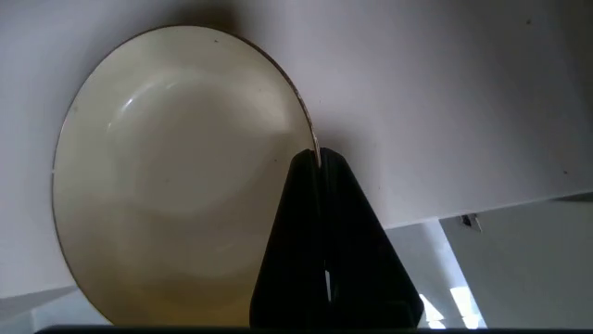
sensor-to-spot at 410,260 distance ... 52.8 cm.
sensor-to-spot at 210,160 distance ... 16.1 cm.
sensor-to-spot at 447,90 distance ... 14.3 cm.
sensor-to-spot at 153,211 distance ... 16.5 cm.
